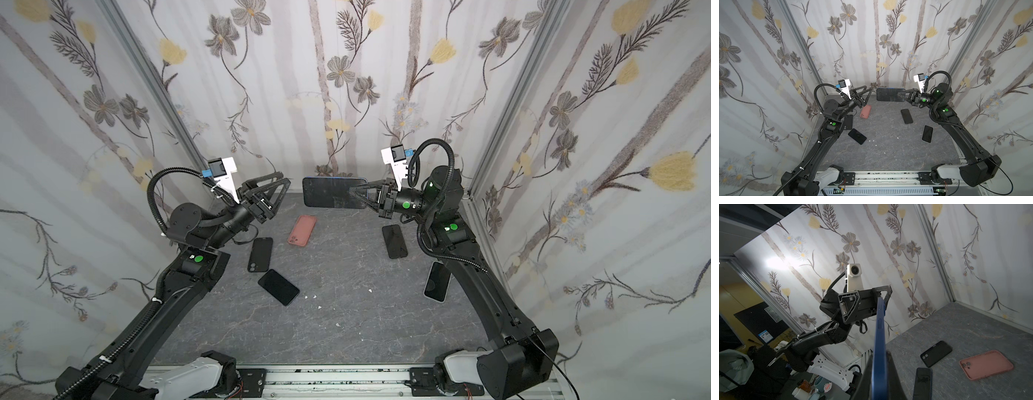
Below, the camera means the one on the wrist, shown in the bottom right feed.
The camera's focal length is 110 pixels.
**Question:** How much length does the black phone case @ (936, 353) have? A rough figure will do.
**Answer:** about 155 mm

**Question:** Which of the black phone case @ (936, 353) and the pink phone case @ (986, 364) is at the front, depth-wise?
**Answer:** the pink phone case

